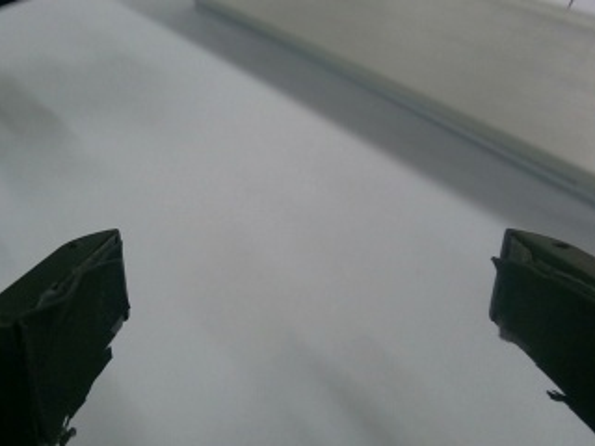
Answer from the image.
Compute the depth of the point at (x=82, y=300) in camera coordinates. I need it in millimeters. Return JSON.
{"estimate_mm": 70}
Depth estimate for the point at (x=402, y=305), please. I need it in millimeters. Return JSON.
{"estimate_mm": 184}
I need to know if the point at (x=482, y=240) is closer than 410 millimetres to the camera. Return JSON.
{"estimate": true}
How far away does the point at (x=112, y=209) sit from the point where this was shot (millimeters)? Return JSON.
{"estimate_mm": 223}
How distant is the point at (x=166, y=210) from the point at (x=279, y=222) (millimeters)? Return JSON.
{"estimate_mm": 64}
